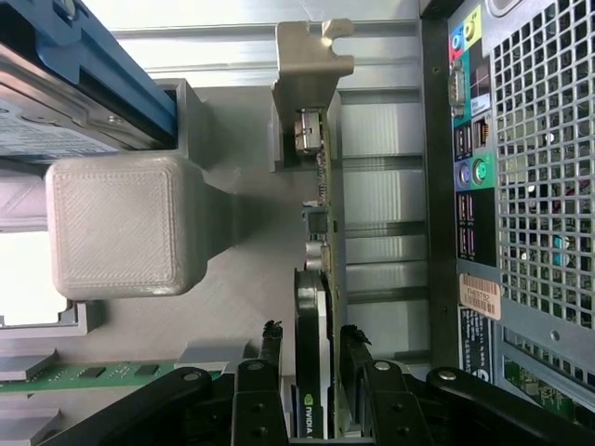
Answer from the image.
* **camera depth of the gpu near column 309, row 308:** 0.14 metres.
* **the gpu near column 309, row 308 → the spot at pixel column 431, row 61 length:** 0.15 metres.
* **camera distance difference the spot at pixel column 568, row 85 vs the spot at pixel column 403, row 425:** 0.05 metres.
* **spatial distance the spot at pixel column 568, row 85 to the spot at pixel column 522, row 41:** 0.03 metres.
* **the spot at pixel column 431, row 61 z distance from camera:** 0.20 metres.
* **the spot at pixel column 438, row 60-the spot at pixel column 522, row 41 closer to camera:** The spot at pixel column 522, row 41.
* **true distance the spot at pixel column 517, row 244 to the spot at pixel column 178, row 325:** 0.18 metres.
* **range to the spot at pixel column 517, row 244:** 0.15 metres.
